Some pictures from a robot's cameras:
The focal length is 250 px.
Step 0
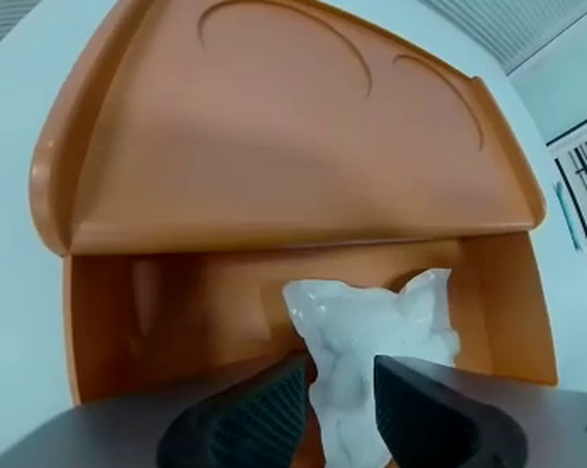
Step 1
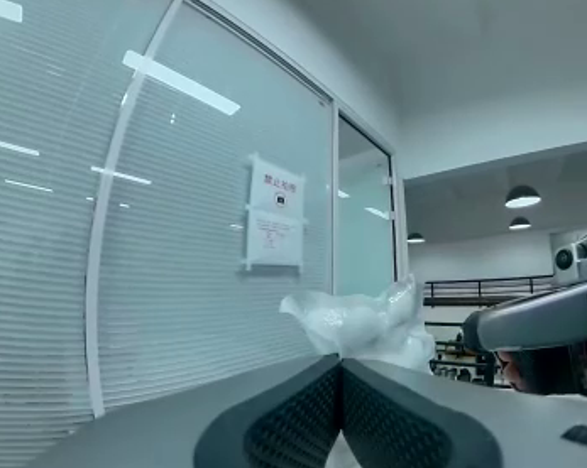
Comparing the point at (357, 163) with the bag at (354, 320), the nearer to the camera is the bag at (354, 320).
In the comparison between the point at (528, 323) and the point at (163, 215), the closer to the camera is the point at (528, 323).
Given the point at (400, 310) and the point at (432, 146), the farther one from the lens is the point at (432, 146).
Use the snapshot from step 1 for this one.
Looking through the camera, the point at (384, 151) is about 2.173 m away.
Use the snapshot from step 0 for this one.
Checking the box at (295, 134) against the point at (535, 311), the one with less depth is the box at (295, 134).
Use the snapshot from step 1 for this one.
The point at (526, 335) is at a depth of 0.102 m.
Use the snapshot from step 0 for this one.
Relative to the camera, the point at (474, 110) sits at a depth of 0.157 m.
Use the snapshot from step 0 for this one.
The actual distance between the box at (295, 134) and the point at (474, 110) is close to 0.168 m.
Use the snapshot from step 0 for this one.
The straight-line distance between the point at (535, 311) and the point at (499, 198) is 0.088 m.
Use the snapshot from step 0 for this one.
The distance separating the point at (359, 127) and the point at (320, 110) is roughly 0.019 m.
